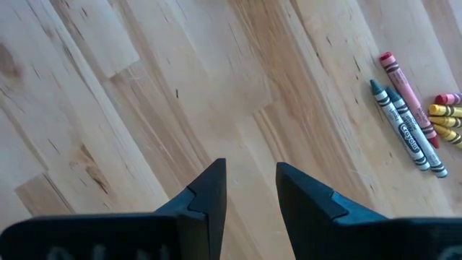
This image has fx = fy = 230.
Operator: To tow the red crayon located at (388, 61) toward the nearer side edge of the picture, do you pull it right?
Robot: Yes.
Operator: Were the photo printed and hung upside down on a wall, which of the yellow crayon located at (437, 109) or the red crayon located at (388, 61) would be seen nearer the ceiling?
Robot: The yellow crayon.
Operator: Which way should the camera turn, right or left, for the red crayon located at (388, 61) to still be visible after whatever is at the centre of the current view has left the frame?
Robot: Right.
